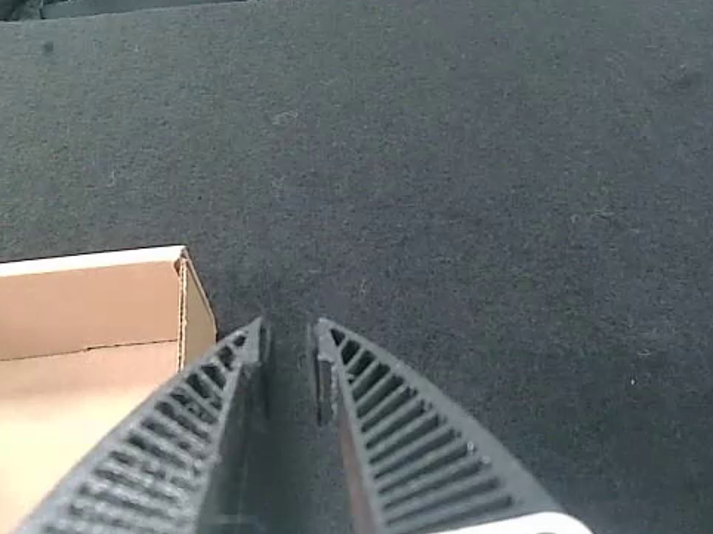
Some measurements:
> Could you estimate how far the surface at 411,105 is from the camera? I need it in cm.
Depth: 33.3 cm.
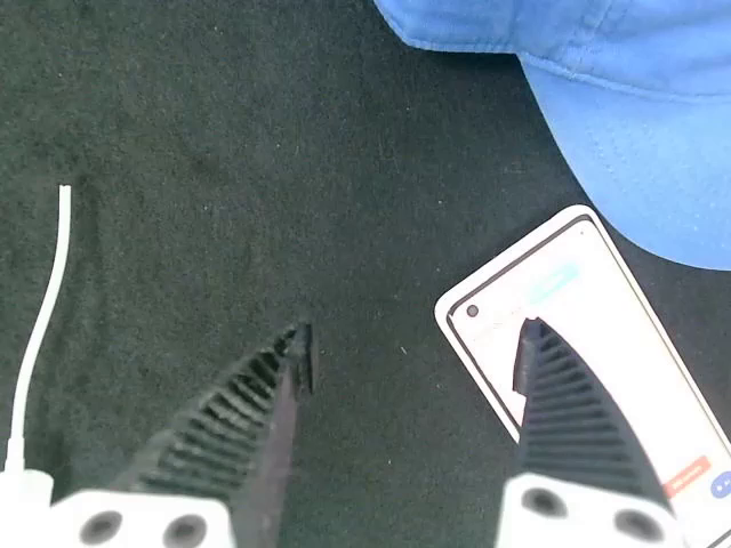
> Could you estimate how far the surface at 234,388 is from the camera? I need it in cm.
Depth: 10.6 cm.
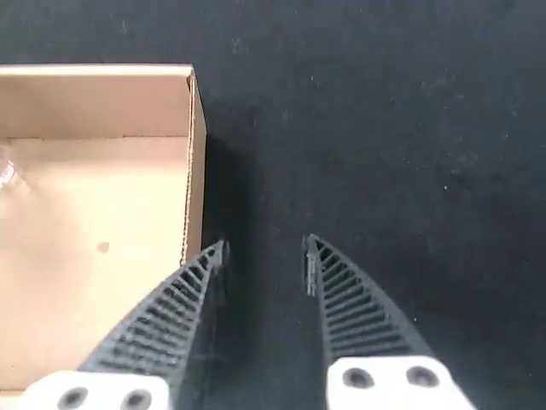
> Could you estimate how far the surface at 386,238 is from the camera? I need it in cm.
Depth: 21.0 cm.
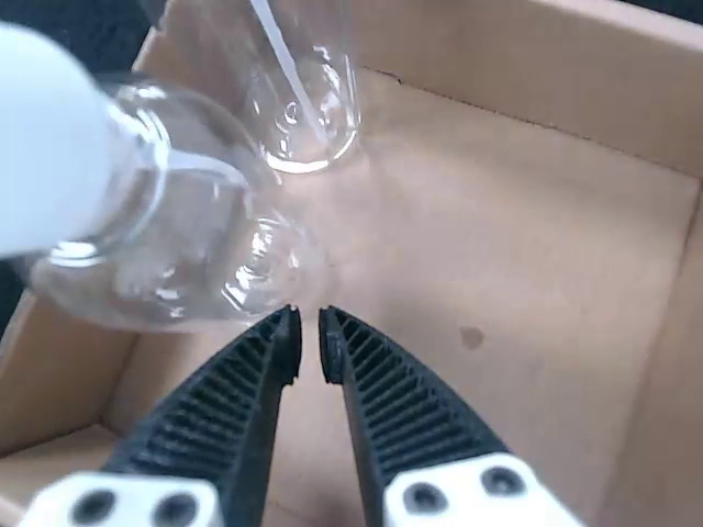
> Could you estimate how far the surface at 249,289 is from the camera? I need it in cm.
Depth: 15.9 cm.
